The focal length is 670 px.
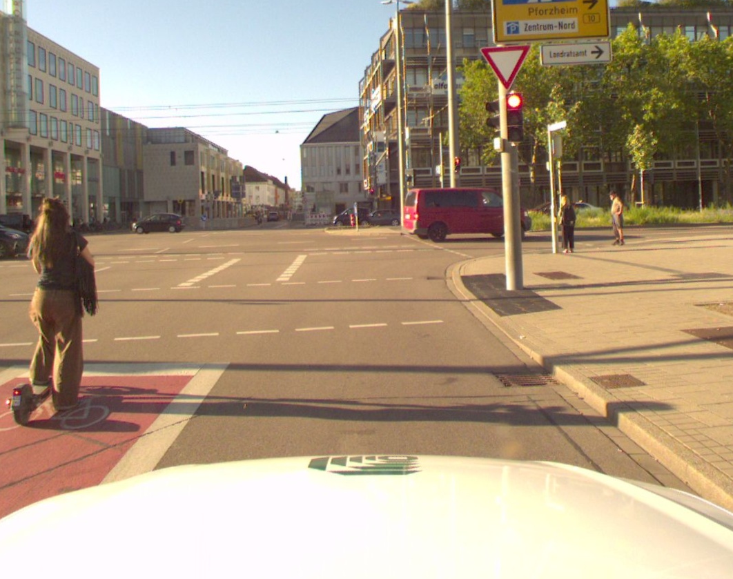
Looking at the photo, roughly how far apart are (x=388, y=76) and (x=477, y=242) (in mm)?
51272

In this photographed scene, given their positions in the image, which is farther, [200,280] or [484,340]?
[200,280]

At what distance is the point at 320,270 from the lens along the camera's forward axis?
15.5 metres

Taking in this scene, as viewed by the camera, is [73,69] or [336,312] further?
[73,69]

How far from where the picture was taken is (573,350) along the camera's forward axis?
6.73 meters

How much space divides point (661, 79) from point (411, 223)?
43629 mm

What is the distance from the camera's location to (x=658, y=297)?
9495 mm

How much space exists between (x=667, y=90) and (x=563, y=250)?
44.3 metres

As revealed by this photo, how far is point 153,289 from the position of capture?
12.4m

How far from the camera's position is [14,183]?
69.4m

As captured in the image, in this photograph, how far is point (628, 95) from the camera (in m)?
60.7

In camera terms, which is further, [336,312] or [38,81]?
[38,81]

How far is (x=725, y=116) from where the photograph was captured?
5584 cm

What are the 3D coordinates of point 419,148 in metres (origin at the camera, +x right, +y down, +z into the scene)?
(5.34, -13.94, 65.77)

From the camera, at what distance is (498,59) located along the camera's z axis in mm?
10941

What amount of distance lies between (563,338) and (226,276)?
8.92m

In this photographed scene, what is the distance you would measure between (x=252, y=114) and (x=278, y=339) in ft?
100.0

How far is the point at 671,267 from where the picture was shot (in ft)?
44.4

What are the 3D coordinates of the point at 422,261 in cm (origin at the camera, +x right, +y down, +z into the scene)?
(143, -75, 1715)

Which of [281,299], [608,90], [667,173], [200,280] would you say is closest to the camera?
[281,299]

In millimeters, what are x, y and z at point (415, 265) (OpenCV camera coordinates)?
(1161, -600, 15975)

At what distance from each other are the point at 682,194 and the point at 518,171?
2264 cm

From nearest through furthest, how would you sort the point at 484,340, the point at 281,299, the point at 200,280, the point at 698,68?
1. the point at 484,340
2. the point at 281,299
3. the point at 200,280
4. the point at 698,68
